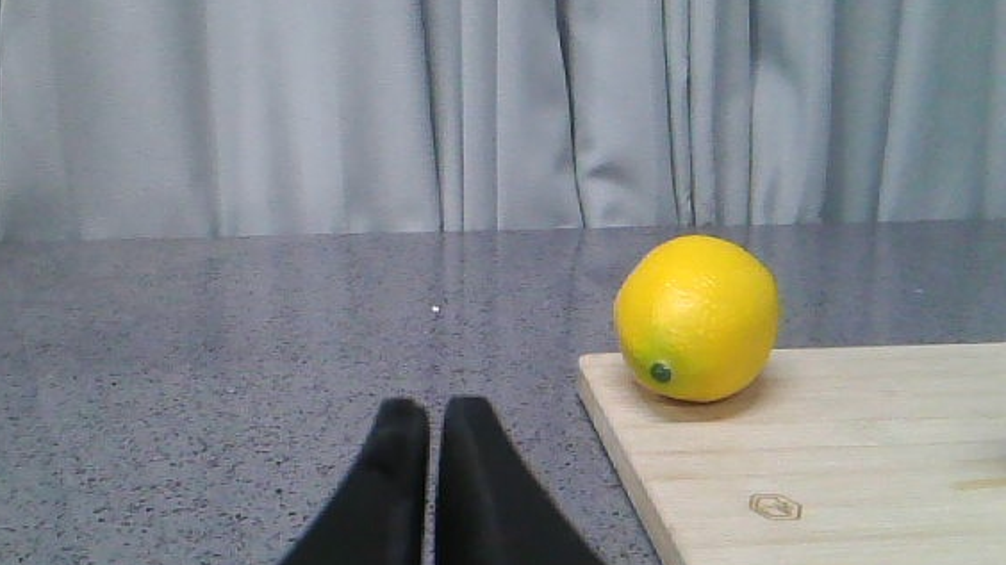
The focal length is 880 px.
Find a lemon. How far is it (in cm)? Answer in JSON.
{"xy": [698, 300], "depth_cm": 36.0}
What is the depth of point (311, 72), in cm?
74.5
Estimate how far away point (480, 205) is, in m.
0.768
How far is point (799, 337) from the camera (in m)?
0.511
